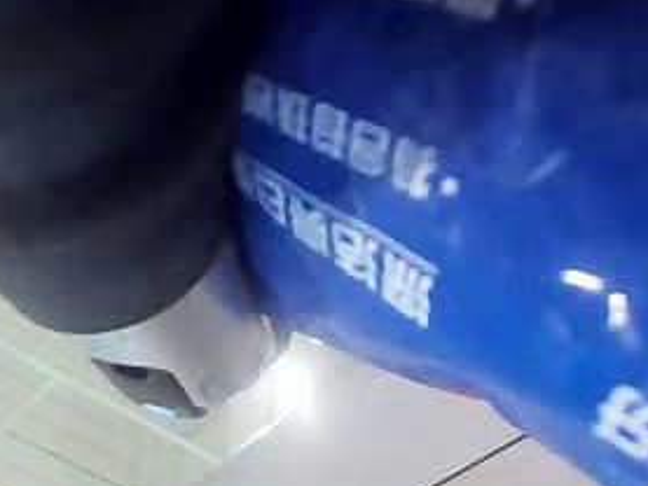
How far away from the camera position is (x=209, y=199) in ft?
0.243

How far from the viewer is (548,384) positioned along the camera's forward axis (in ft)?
0.196

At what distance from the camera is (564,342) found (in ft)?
0.190

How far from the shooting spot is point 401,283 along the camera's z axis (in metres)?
0.068

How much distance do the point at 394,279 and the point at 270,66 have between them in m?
0.024

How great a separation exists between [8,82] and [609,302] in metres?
0.049

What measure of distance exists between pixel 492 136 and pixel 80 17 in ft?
0.112

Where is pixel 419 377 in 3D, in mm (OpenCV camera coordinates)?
(10, 14, 76)

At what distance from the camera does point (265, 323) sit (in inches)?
3.61

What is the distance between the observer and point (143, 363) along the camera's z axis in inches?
3.47

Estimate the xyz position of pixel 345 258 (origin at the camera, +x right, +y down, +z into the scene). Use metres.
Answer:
(0.002, 0.002, 0.072)

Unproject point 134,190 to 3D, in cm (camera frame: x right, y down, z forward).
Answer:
(-1.8, -0.5, 6.6)

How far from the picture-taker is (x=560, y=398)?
5.9 cm

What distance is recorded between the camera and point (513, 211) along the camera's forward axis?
0.059 m

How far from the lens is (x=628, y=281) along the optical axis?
5.4 cm
